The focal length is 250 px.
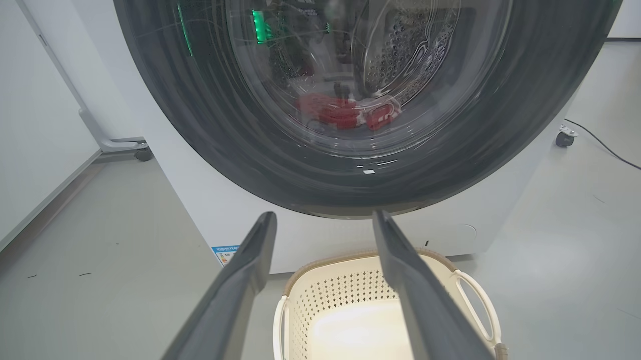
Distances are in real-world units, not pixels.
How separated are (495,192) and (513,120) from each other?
0.13m

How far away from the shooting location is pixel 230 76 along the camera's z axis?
250 mm

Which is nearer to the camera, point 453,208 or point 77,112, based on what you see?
point 453,208

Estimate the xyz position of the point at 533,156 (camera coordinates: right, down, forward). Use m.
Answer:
(0.279, -0.045, 0.313)

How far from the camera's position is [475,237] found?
0.45 m

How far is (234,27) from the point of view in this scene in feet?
0.76

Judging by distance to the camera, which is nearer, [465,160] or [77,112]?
[465,160]

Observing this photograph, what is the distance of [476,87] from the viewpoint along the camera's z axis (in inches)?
11.11

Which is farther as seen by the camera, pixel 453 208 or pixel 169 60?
pixel 453 208

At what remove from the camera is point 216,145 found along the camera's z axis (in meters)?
0.27

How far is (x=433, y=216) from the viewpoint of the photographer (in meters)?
0.39

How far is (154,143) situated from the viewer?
0.899 feet

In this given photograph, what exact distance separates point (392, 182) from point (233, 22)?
9.42 inches

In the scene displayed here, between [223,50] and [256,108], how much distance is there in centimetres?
6.5

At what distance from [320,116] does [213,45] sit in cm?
14.7

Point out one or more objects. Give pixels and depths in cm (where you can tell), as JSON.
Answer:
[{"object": "clothes", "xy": [346, 113], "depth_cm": 33.5}, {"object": "washing machine door", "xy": [310, 65]}]

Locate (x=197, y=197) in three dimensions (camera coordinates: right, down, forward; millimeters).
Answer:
(-170, 9, 335)

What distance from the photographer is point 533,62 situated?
9.31 inches
